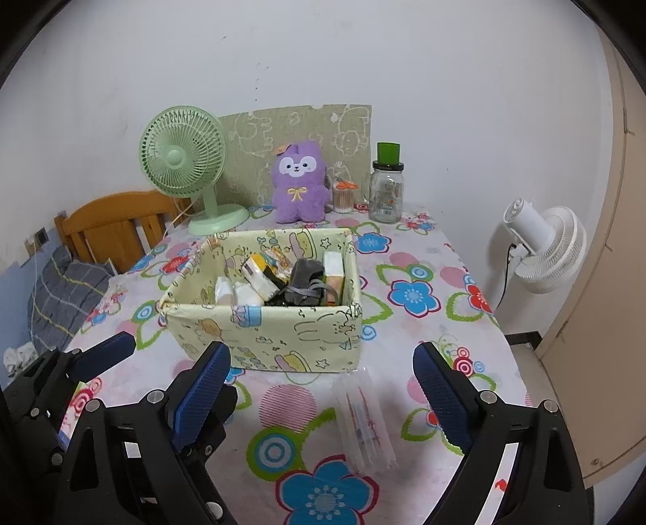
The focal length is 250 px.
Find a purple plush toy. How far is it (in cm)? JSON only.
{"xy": [301, 196], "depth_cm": 54.9}
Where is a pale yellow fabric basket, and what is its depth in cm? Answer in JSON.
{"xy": [265, 338], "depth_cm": 21.8}
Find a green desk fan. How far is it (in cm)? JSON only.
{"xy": [182, 148], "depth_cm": 40.1}
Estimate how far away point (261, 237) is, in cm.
32.4
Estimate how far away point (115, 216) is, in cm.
70.0
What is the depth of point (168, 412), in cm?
6.1
